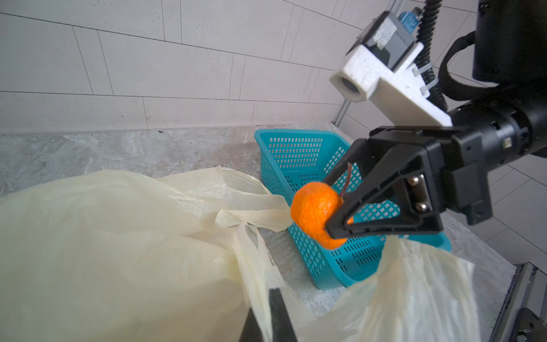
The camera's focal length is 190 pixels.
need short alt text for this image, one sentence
A black robot gripper holds an orange object near a teal plastic basket, with a pale translucent plastic bag in the foreground.
Could you check which is nearer to the camera, the point at (343, 237) or the point at (57, 162)? Answer in a sentence.
In the comparison between the point at (343, 237) and the point at (57, 162), the closer to the camera is the point at (343, 237).
depth from camera for the point at (79, 107)
Answer in a sentence.
The distance between the lens and the point at (79, 107) is 45.1 centimetres.
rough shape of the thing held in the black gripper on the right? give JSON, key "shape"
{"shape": "roughly round"}
For the point at (102, 97) and the orange fruit at (310, 213), which is farther from the camera? Answer in a sentence.
Depth comparison of the point at (102, 97) and the orange fruit at (310, 213): the farther is the point at (102, 97).
What distance separates the orange fruit at (310, 213) from the point at (340, 256)? Answer in a sentence.
The straight-line distance between the orange fruit at (310, 213) and the point at (340, 256) is 30.7 centimetres.
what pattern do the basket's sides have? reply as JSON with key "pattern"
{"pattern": "grid of small holes"}
